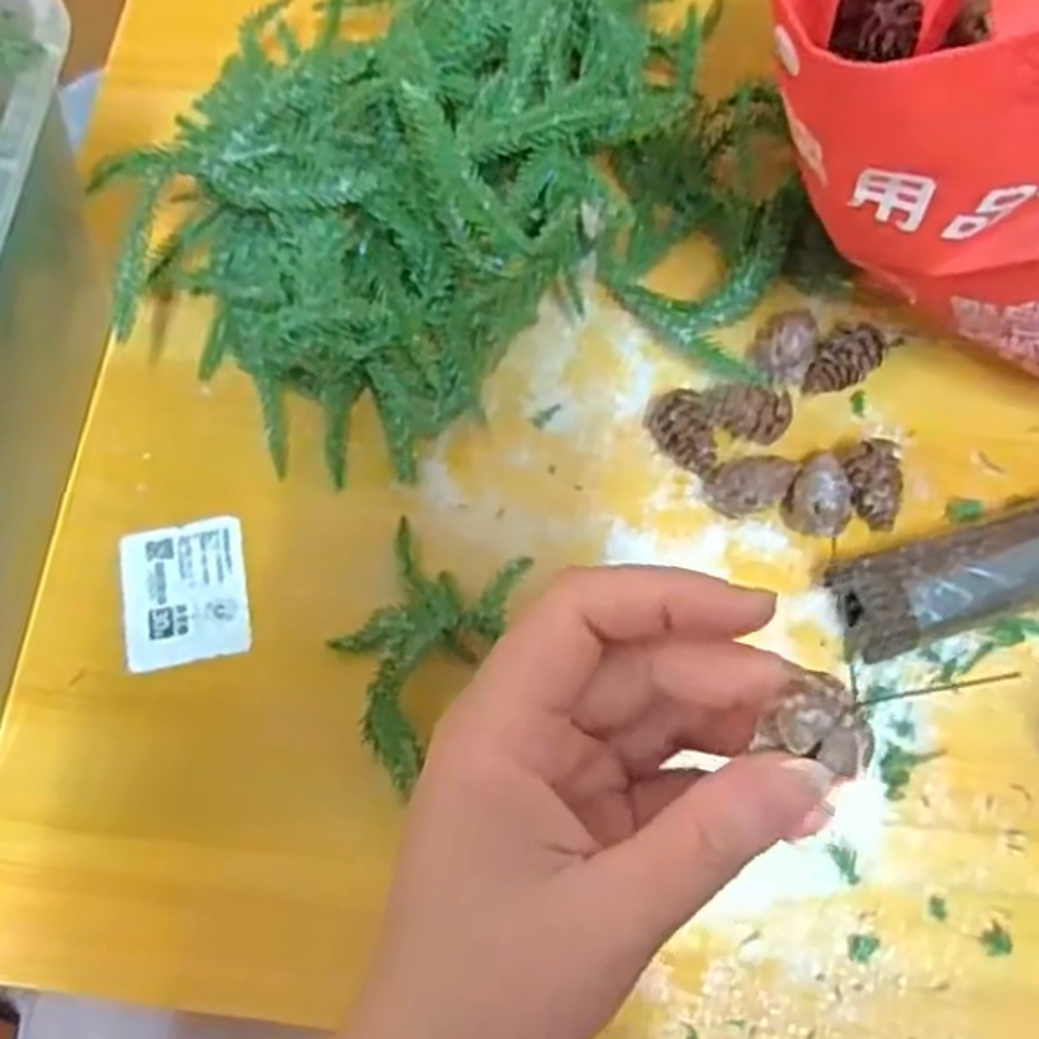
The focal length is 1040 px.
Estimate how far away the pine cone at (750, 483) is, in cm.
40.6
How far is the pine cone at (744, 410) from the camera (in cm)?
40.7
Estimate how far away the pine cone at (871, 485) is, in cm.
40.0
